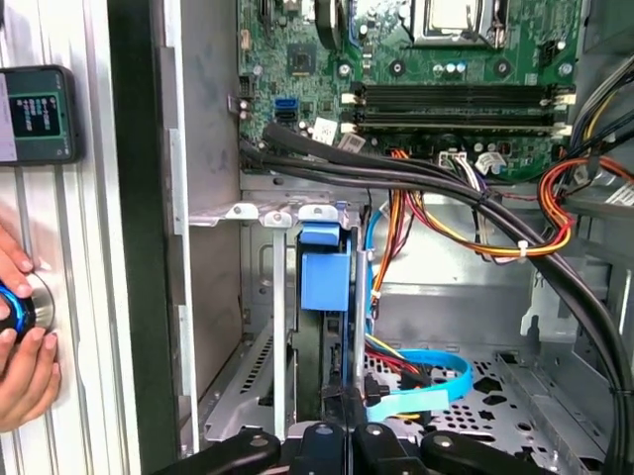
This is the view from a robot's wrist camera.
Relative to the camera, the spot at [336, 236] sits at a depth of 16.8 cm.
Weighing the spot at [48, 202] against the spot at [569, 97] for camera distance, the nearer is the spot at [569, 97].
As the crow flies, the spot at [514, 135] to the spot at [48, 202] is 39.6 cm.
Along the camera's viewing axis, the spot at [514, 135] is 28.1 cm out.
The depth gap between the spot at [600, 336] and the farther spot at [117, 339] is 16.8 cm.
By my estimate, the spot at [75, 459] is 39.4 cm from the camera.
